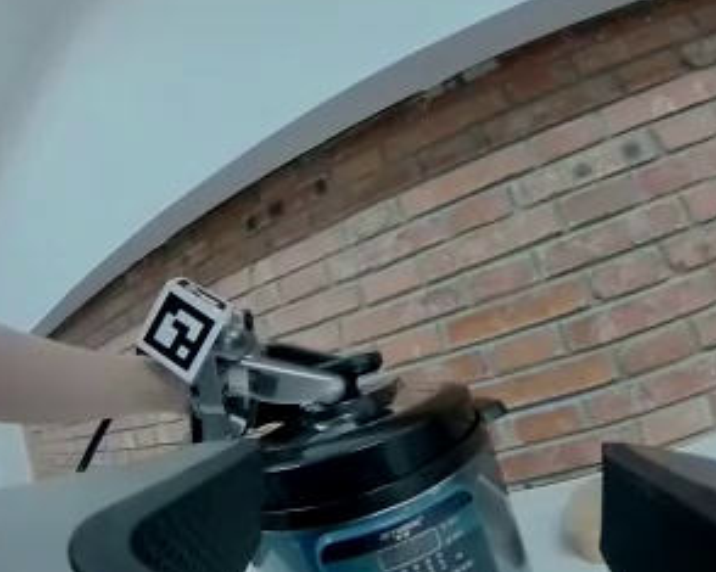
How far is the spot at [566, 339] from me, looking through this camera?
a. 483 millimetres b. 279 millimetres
a

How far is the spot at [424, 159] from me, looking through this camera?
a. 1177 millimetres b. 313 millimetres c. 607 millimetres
c

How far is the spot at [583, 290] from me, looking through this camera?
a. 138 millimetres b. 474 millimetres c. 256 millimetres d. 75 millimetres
b

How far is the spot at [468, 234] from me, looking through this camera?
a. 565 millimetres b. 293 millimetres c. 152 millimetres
a

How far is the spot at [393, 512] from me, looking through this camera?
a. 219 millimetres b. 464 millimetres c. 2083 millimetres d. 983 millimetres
a

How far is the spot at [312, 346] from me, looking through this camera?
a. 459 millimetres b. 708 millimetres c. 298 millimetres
b

